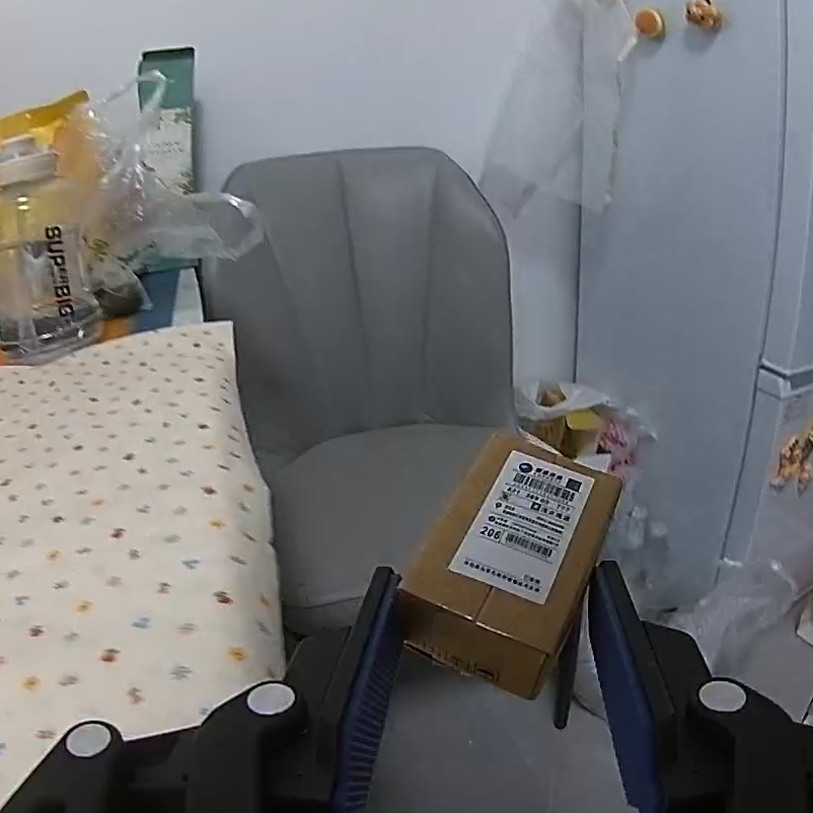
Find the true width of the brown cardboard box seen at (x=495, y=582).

From the image, the width of the brown cardboard box seen at (x=495, y=582) is estimated at 3.2 cm.

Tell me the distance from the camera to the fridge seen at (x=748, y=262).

The photo places the fridge seen at (x=748, y=262) at a depth of 86.7 cm.

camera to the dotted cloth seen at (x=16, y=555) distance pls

From where the picture was taken, the dotted cloth seen at (x=16, y=555) is about 24.5 cm away.

